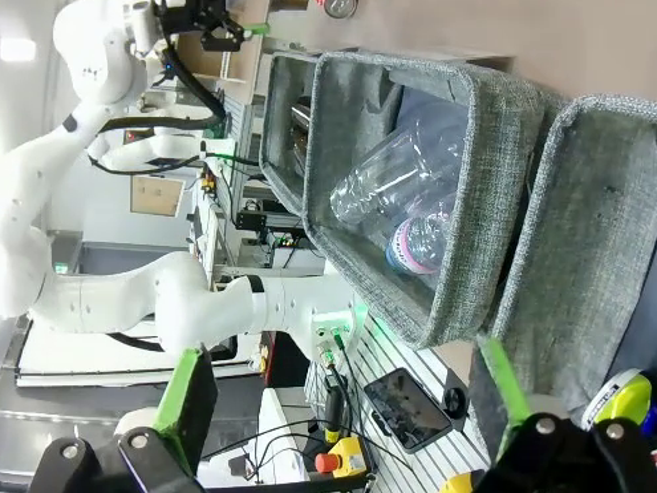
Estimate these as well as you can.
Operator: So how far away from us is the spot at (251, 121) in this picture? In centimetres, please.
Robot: 217.3cm or so.
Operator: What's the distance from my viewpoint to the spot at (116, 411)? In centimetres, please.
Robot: Approximately 334.0cm.
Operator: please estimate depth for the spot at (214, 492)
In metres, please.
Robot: 0.606m or so.
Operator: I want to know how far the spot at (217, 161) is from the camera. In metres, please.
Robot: The depth is 2.308m.
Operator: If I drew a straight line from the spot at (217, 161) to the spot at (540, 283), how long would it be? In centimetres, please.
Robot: Around 218.7cm, point to point.
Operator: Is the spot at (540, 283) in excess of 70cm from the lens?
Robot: Nope
